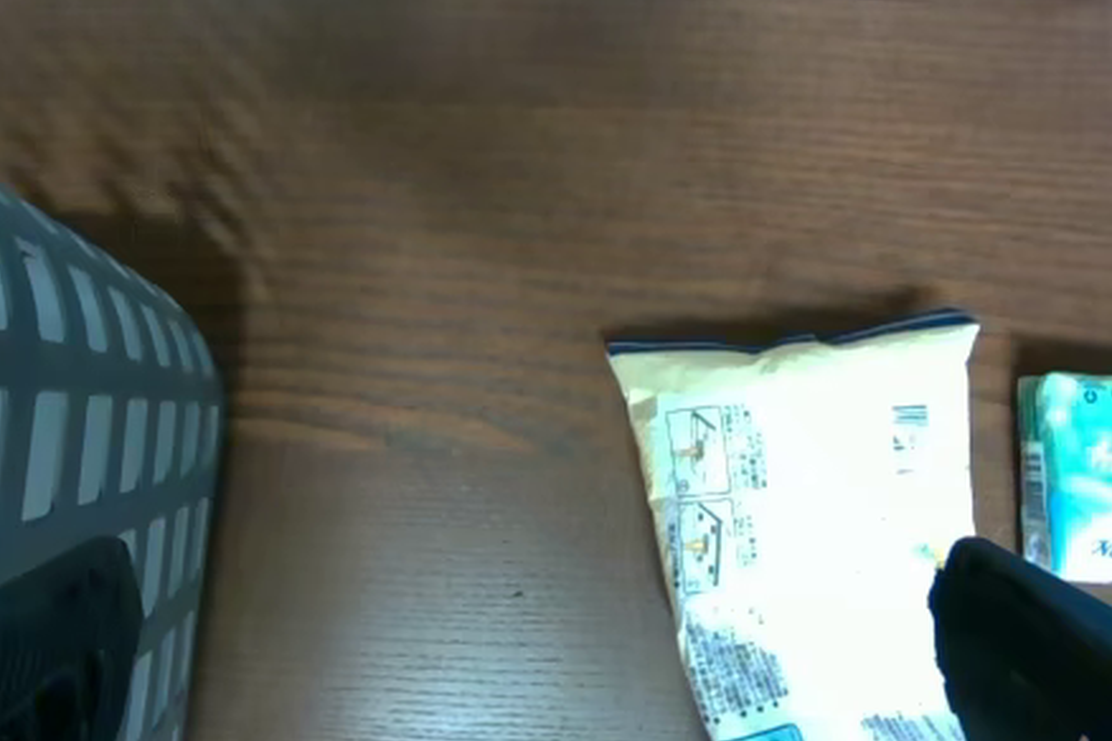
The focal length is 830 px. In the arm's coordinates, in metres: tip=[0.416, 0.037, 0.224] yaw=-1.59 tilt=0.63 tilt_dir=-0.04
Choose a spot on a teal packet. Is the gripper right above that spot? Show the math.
Teal packet: at (1108, 498)
Where the gripper would land: (514, 482)
Error right in the image ≈ 0.211 m
Error up in the image ≈ -0.002 m
Image right, in the arm's axes = (cos(yaw), sin(yaw)) = (cos(-1.59), sin(-1.59)) = (-0.019, -1.000)
Image up, in the arm's axes = (-sin(yaw), cos(yaw)) = (1.000, -0.019)
Move = error right × image right + error up × image up = 0.211 × (-0.019, -1.000) + (-0.002) × (1.000, -0.019) = (-0.006, -0.211) m
Target = tip + move = (0.416, 0.037) + (-0.006, -0.211) = (0.410, -0.174) m
Distance to move = √((-0.006)² + (-0.211)²) = 0.211 m
Lined up (within 0.02 m)? 0.211 ≥ 0.02, so no
